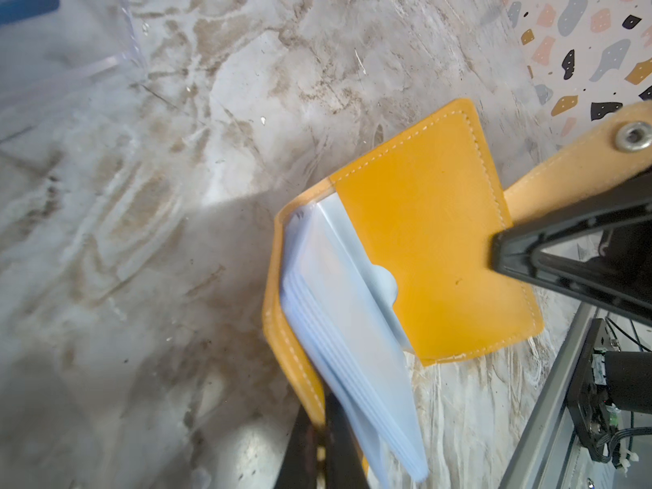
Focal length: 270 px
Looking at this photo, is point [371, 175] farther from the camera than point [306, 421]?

yep

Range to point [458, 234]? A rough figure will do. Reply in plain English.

It's 12 centimetres away.

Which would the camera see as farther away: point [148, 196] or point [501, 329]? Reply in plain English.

The more distant is point [501, 329].

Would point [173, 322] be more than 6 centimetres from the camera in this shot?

yep

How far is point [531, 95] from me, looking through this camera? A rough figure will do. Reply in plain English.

It's roughly 49 centimetres from the lens.

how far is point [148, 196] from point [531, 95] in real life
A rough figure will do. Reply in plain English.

Best guess: 61 centimetres.

